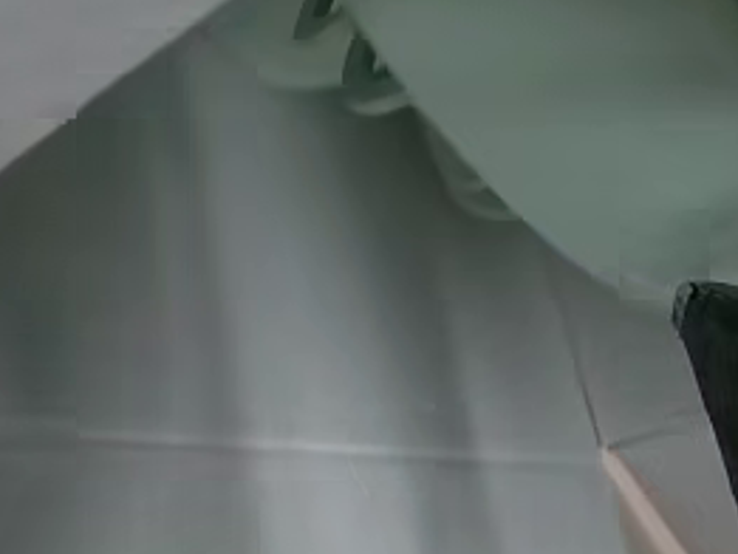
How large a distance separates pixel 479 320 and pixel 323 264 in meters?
0.035

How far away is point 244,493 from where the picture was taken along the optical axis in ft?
0.394

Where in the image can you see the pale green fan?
(600, 40)

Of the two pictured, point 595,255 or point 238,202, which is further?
point 238,202

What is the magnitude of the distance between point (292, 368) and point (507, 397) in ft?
0.158

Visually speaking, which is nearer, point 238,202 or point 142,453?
point 142,453

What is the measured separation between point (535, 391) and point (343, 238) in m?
0.046

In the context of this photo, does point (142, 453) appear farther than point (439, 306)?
No

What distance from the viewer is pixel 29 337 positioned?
4.08 inches

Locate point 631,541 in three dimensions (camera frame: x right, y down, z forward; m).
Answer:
(0.043, 0.043, 0.188)

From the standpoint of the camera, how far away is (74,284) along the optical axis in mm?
111

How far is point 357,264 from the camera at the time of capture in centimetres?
15.1

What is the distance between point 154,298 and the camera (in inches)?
4.69

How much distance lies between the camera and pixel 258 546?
0.391ft

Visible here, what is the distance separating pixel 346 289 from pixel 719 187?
0.065m

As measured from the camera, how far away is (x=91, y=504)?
10.3cm

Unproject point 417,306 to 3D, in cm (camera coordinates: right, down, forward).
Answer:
(0.7, 0.4, 15.9)

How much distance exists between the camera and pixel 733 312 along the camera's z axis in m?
0.093
